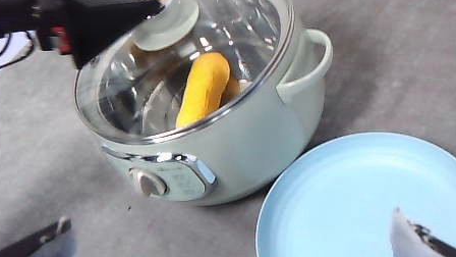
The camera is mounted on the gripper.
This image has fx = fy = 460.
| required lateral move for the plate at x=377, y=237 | Right |
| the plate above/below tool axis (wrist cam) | Down by 15.4 cm |
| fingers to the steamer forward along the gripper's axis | 27.2 cm |
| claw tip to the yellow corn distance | 37.0 cm |
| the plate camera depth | 40.9 cm |
